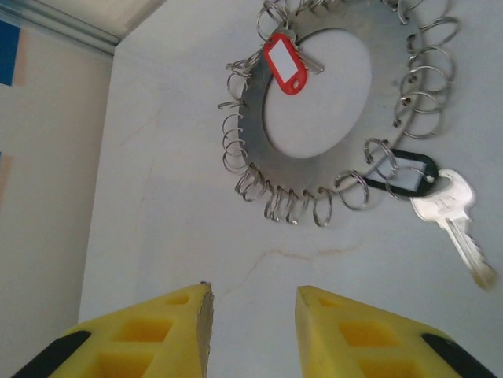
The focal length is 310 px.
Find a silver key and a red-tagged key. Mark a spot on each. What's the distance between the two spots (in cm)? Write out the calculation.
Silver key: at (317, 67), depth ≈ 20.3 cm
Red-tagged key: at (288, 70), depth ≈ 21.8 cm
Offset in the image plane ≈ 1.7 cm
Depth offset = 21.8 - 20.3 = 1.5 cm
Distance = √(offset in the image plane² + depth offset²) = √(1.7² + 1.5²) = 2.3 cm
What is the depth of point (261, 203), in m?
0.227
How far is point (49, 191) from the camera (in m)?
0.524
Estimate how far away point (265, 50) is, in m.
0.236
